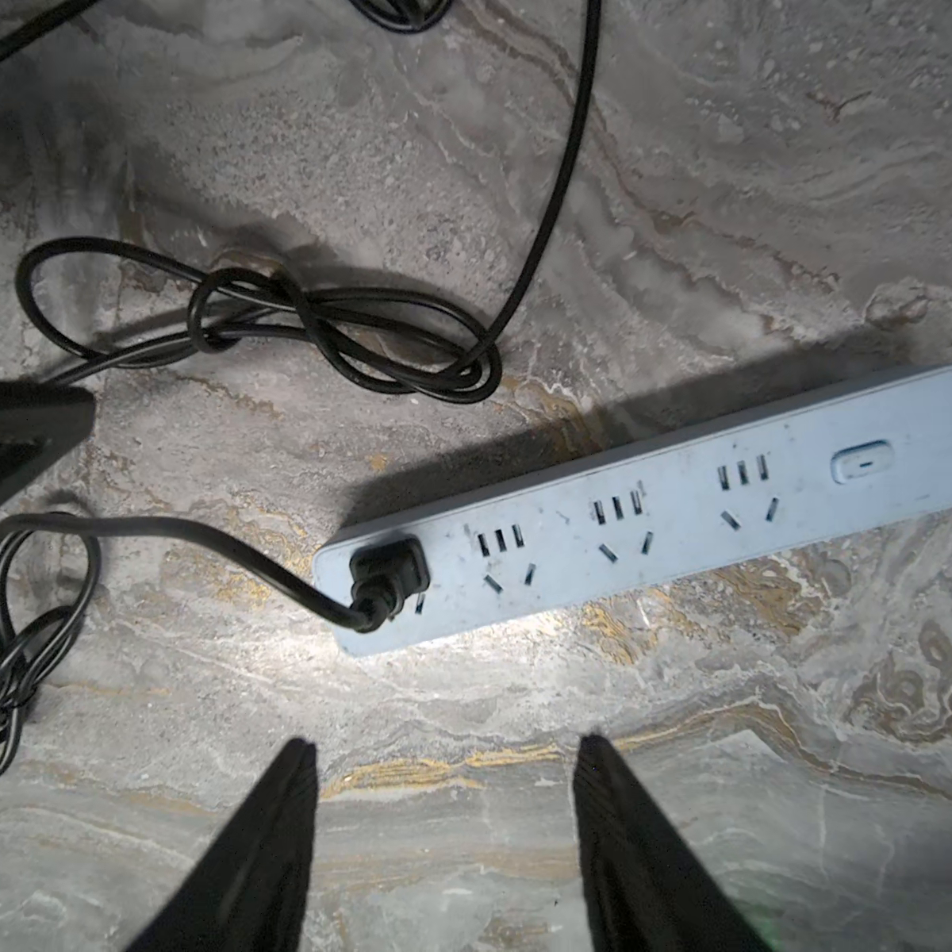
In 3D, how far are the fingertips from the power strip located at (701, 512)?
approx 12.9cm
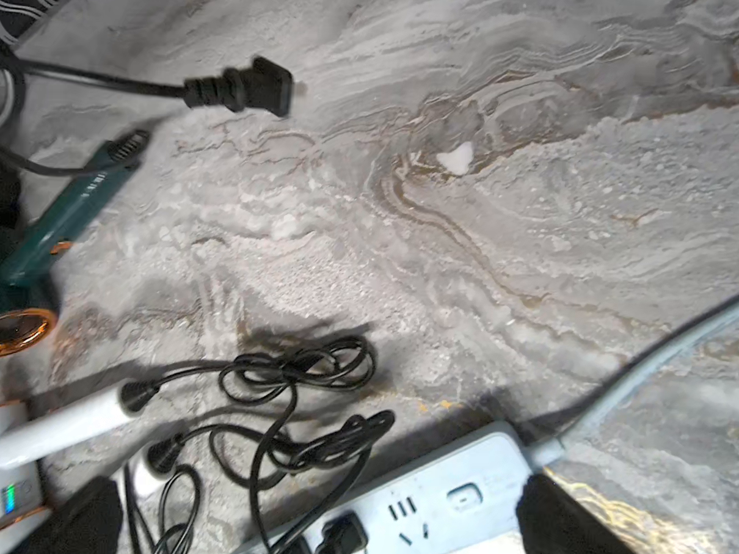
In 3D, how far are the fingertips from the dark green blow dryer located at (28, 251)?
approx 40.8cm
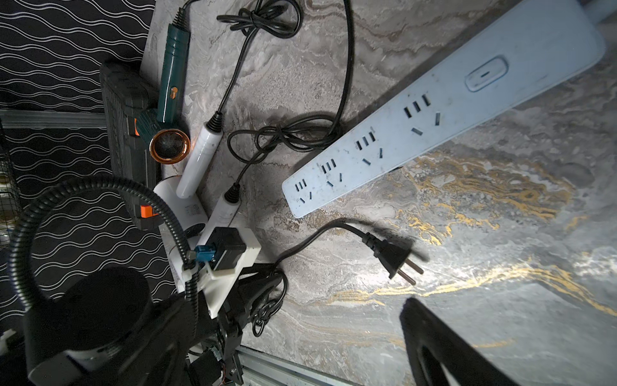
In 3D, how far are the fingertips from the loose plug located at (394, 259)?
approx 13.3cm
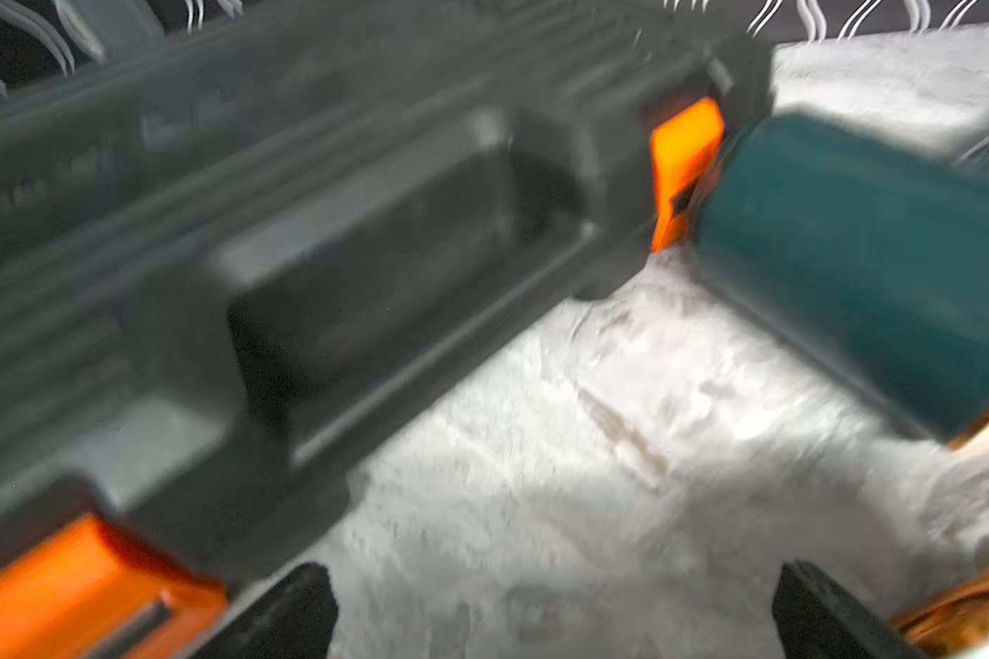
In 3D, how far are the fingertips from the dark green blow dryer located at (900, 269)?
approx 12.4cm
